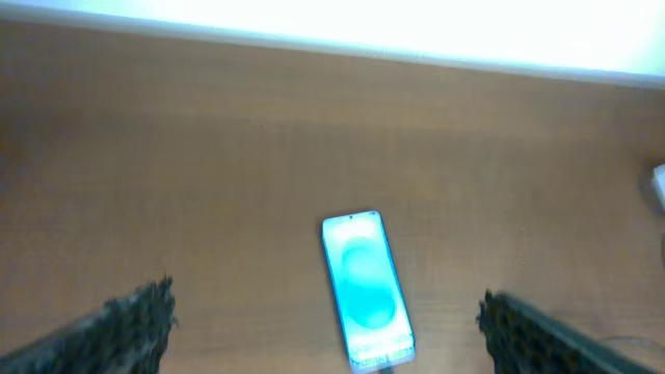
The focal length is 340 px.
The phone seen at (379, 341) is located 0.30 m from the end effector's fingertips.
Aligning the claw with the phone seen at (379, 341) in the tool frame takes 0.05 m to the right and 0.23 m down.
